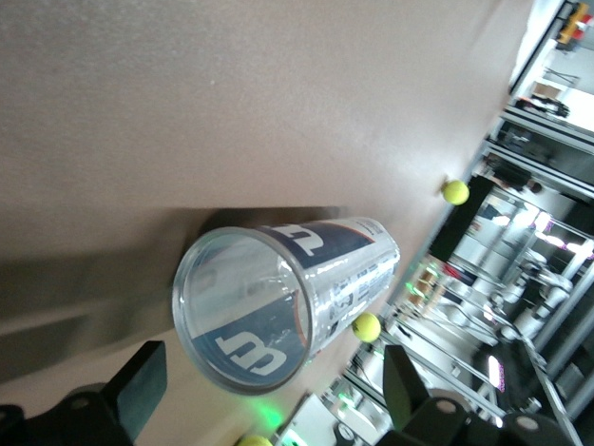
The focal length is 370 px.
Pixel [25, 141] has a depth from the camera of 9.4 centimeters.
Pixel [510, 433] has a depth from the camera of 9.3 centimeters.
Pixel [212, 184] has a depth from the camera of 16.7 centimeters.
